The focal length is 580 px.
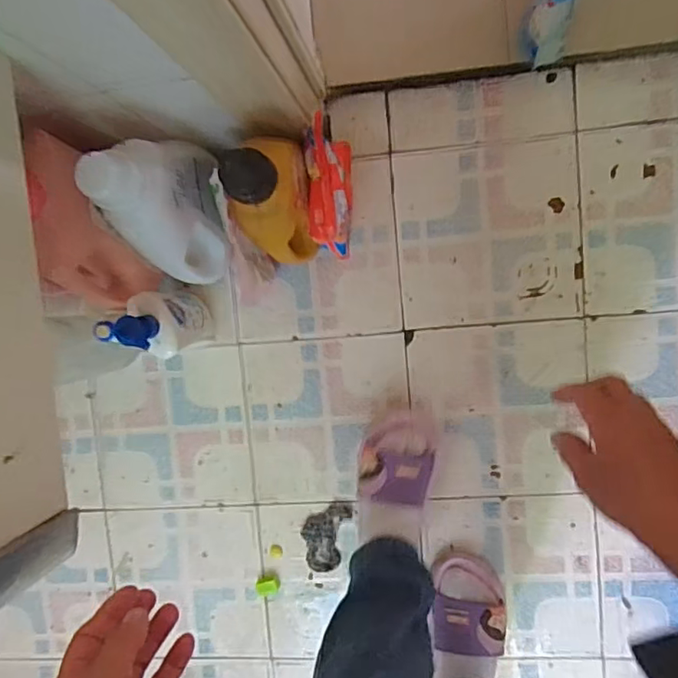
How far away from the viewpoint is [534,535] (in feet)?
2.648

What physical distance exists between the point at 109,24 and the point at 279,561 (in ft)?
2.343

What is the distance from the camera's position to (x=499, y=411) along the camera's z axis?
2.630 feet

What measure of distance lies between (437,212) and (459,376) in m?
0.230

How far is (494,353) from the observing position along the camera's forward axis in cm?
79.2

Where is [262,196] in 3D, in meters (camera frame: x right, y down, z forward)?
(-0.082, -0.154, 0.626)

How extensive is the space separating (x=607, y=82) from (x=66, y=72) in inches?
25.29

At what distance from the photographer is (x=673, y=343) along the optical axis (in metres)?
0.758

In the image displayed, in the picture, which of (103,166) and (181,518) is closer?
(103,166)

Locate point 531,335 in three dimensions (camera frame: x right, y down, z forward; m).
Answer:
(0.262, -0.005, 0.780)

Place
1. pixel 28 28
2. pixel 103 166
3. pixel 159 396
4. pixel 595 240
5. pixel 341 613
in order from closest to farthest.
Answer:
pixel 28 28, pixel 103 166, pixel 341 613, pixel 595 240, pixel 159 396

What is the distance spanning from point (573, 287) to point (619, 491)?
1.499 ft

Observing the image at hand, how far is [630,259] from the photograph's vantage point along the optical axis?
2.480 ft

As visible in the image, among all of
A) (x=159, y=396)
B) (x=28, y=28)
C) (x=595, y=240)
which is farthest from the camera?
(x=159, y=396)

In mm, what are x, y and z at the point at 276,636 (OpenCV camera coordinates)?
(-95, 453, 873)

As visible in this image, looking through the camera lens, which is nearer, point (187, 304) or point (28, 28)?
point (28, 28)

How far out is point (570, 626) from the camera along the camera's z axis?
31.81 inches

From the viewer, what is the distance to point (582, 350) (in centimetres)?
77.2

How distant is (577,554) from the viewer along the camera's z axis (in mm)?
800

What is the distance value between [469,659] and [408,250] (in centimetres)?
56.6

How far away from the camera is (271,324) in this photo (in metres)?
0.837

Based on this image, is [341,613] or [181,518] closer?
[341,613]

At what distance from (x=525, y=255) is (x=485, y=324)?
0.347ft
